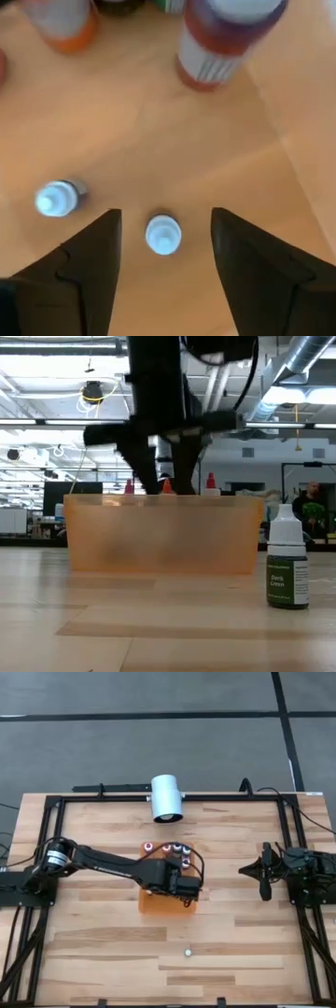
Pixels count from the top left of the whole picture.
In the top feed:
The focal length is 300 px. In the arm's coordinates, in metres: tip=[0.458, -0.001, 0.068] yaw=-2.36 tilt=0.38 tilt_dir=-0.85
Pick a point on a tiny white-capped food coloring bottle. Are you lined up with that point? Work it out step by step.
Tiny white-capped food coloring bottle: at (161, 234)
Where the gripper would land: (159, 212)
Gap right in the picture ≈ 0.000 m
Gap up in the picture ≈ -0.010 m
Picture right, in the arm's axes = (cos(yaw), sin(yaw)) = (cos(-2.36), sin(-2.36)) = (-0.710, -0.704)
Picture up, in the arm's axes = (-sin(yaw), cos(yaw)) = (0.704, -0.710)
Move = gap right × picture right + gap up × picture up = 0.000 × (-0.710, -0.704) + (-0.010) × (0.704, -0.710) = (-0.007, 0.007) m
New position = tip + move = (0.458, -0.001) + (-0.007, 0.007) = (0.451, 0.006) m
Distance to move = √((-0.007)² + 0.007²) = 0.010 m
Lined up (within 0.02 m)? 0.010 < 0.02, so yes
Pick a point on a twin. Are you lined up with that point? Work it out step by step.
Twin: at (58, 198)
Where the gripper would land: (159, 212)
Gap right in the picture ≈ -0.048 m
Gap up in the picture ≈ 0.007 m
Picture right, in the arm's axes = (cos(yaw), sin(yaw)) = (cos(-2.36), sin(-2.36)) = (-0.710, -0.704)
Picture up, in the arm's axes = (-sin(yaw), cos(yaw)) = (0.704, -0.710)
Move = gap right × picture right + gap up × picture up = -0.048 × (-0.710, -0.704) + 0.007 × (0.704, -0.710) = (0.039, 0.029) m
New position = tip + move = (0.458, -0.001) + (0.039, 0.029) = (0.497, 0.028) m
Distance to move = √(0.039² + 0.029²) = 0.049 m
Lined up (within 0.02 m)? 0.049 ≥ 0.02, so no
